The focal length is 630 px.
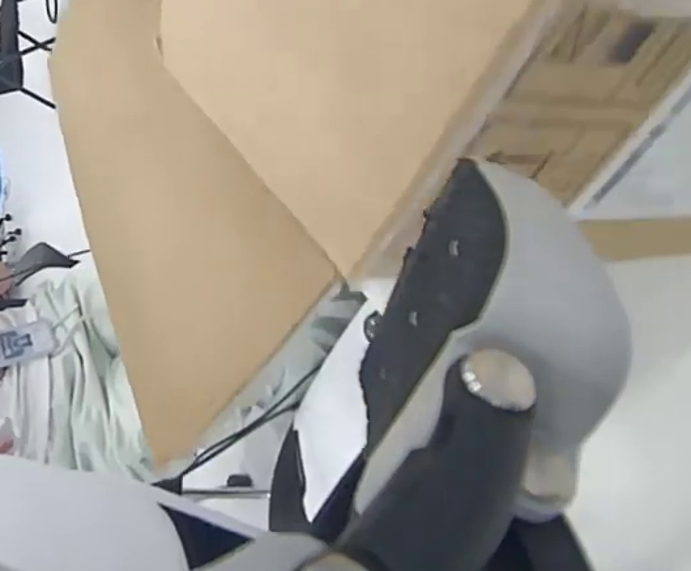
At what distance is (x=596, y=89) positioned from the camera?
0.483 feet

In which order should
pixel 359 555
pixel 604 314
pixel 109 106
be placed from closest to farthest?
pixel 359 555 → pixel 604 314 → pixel 109 106

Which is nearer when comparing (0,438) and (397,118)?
(397,118)

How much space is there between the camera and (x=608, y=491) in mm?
319

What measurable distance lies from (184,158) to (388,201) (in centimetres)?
12.6

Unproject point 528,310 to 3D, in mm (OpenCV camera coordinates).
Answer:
(21, 3, 89)

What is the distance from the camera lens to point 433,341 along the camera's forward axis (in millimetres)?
94

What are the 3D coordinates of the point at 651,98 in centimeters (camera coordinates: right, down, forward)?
(6.7, -4.2, 16.0)

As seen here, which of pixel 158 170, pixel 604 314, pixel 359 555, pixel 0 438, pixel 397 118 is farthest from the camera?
pixel 0 438

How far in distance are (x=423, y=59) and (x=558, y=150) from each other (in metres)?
0.039

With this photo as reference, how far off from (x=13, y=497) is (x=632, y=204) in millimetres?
405

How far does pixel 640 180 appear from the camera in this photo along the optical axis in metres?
0.189

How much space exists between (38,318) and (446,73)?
1007 millimetres

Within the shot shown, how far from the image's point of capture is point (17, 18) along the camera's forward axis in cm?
278.2

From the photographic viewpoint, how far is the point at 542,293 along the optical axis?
0.294 ft

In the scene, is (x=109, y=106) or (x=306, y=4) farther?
(x=109, y=106)

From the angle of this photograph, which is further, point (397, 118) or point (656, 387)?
point (656, 387)

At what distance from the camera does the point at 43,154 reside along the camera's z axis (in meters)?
3.189

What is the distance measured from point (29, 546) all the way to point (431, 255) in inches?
15.41

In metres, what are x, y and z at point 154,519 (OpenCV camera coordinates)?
(-0.143, 0.179, 0.479)

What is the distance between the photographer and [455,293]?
0.094m

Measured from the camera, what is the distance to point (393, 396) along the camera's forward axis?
96 millimetres

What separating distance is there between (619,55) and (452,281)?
0.252ft
